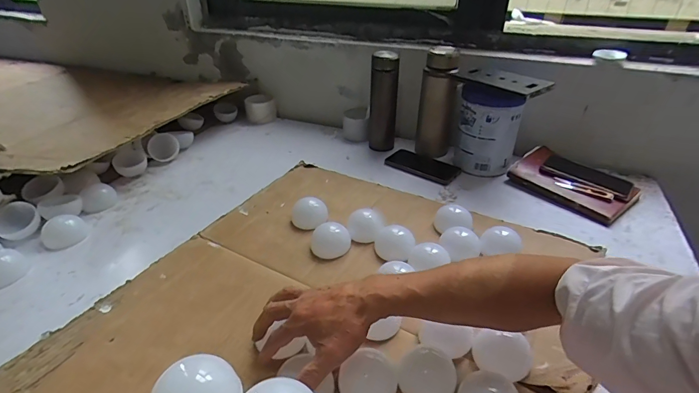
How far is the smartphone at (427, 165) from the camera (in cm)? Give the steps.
Opposite edges: (389, 155), (456, 177)
Actual span across the line of sight ≈ 15.9 cm
Span in the image = √((456 − 389)² + (177 − 155)²) = 71 px
Focal length ≈ 390 px
Depth = focal length × actual span / span in the image = 390 × 15.9 / 71 = 87.3 cm
